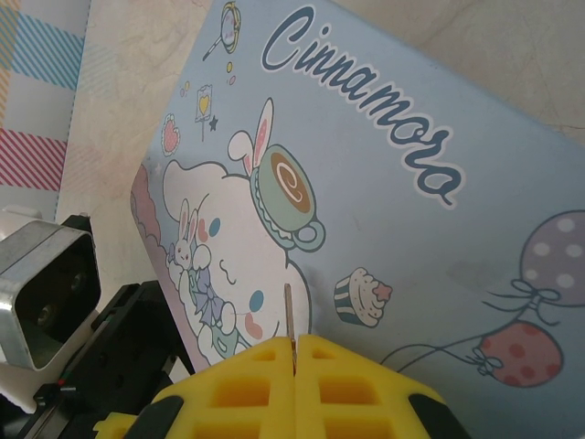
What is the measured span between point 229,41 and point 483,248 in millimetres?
115

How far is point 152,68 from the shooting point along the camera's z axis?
363 millimetres

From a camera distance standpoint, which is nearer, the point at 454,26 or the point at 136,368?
the point at 454,26

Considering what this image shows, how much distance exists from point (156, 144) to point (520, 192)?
0.153 metres

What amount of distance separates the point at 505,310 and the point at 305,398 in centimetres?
4.3

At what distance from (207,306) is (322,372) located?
7.1cm

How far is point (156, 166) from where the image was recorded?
0.171 meters

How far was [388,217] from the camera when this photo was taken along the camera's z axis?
8.6cm

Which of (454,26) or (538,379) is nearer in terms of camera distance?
(538,379)

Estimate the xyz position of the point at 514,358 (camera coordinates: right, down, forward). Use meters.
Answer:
(0.044, 0.027, 0.069)

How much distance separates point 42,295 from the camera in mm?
125

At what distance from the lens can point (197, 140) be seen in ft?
0.478

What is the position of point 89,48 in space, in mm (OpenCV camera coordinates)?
(-292, -252, 521)

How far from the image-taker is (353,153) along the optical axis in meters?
0.093

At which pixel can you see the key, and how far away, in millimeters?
(290,311), 101 millimeters

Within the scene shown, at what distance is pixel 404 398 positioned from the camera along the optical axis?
6.2cm

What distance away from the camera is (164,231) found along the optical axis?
0.530 feet
